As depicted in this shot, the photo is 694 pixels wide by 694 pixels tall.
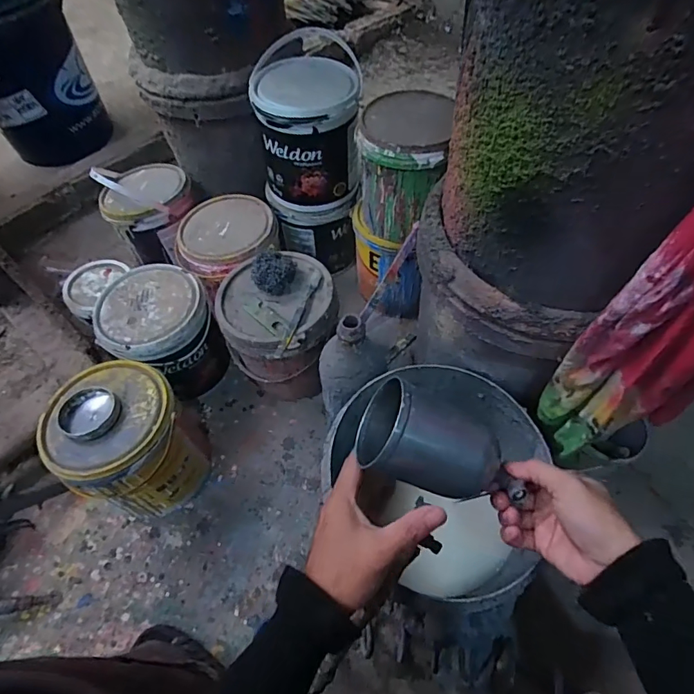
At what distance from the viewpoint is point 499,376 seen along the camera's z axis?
60.7 cm

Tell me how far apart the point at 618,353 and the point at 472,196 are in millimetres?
196

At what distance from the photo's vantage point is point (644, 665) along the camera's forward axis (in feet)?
1.007

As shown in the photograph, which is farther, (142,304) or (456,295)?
(142,304)

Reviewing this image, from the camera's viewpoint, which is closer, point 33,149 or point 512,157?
point 512,157

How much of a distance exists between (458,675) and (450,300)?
521mm

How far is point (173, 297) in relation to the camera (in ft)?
2.532

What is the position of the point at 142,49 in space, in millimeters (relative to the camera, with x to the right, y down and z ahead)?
(-349, -507, 784)

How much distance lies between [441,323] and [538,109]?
1.046 ft

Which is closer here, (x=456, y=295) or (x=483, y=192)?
(x=483, y=192)

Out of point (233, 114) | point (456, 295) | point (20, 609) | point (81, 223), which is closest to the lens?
point (456, 295)

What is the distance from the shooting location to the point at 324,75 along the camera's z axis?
746mm

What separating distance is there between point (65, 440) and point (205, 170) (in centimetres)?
60.6

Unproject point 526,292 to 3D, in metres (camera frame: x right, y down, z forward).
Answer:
(0.181, -0.055, 0.463)

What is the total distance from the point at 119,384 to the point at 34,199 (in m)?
0.765

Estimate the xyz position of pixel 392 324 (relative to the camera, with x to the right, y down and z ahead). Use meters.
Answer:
(0.093, -0.047, 0.945)

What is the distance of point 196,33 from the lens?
73.7 cm

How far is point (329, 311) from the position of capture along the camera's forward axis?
28.12 inches

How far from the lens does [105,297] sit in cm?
76.7

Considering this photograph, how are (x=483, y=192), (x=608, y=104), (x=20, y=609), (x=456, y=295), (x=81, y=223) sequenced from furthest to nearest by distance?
(x=81, y=223)
(x=20, y=609)
(x=456, y=295)
(x=483, y=192)
(x=608, y=104)

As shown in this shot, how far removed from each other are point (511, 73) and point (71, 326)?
33.69 inches

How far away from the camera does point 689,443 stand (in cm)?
75.8

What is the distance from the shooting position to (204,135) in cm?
87.3
